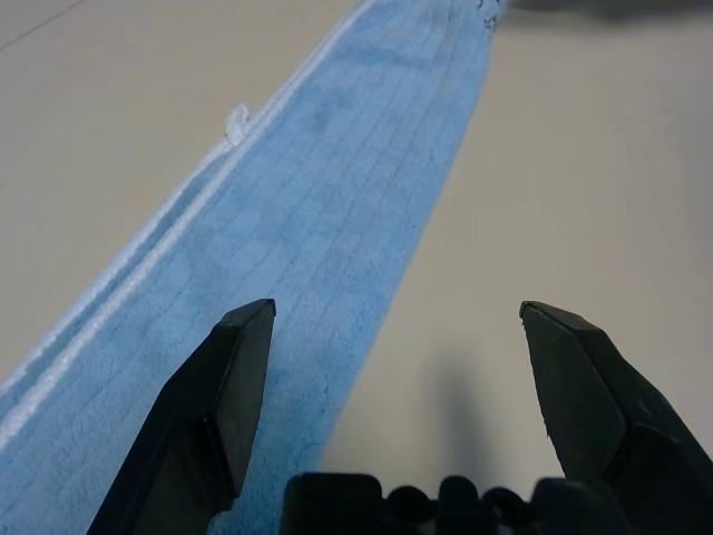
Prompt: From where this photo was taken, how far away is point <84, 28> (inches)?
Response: Approx. 14.2 in

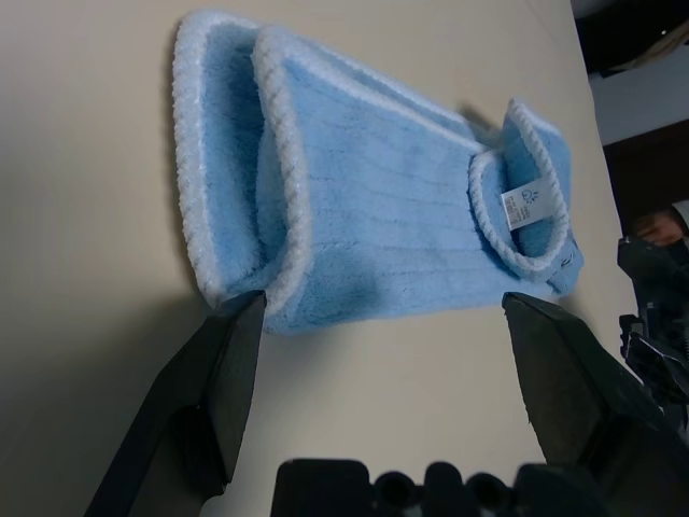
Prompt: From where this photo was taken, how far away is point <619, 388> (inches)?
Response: Approx. 3.0 in

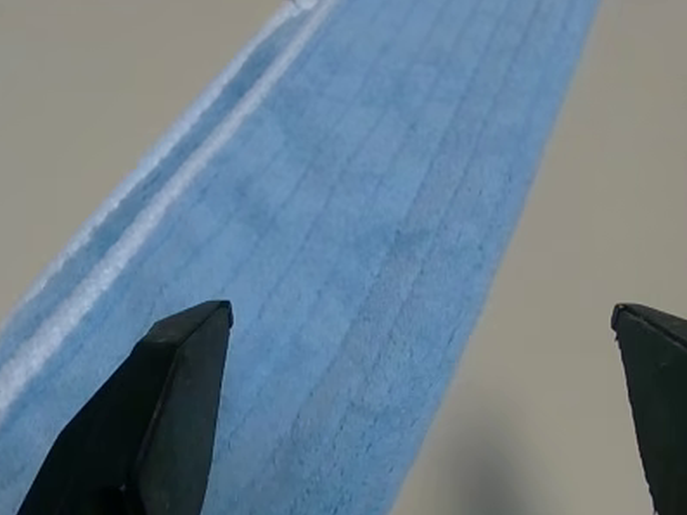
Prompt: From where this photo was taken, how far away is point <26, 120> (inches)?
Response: Approx. 10.7 in

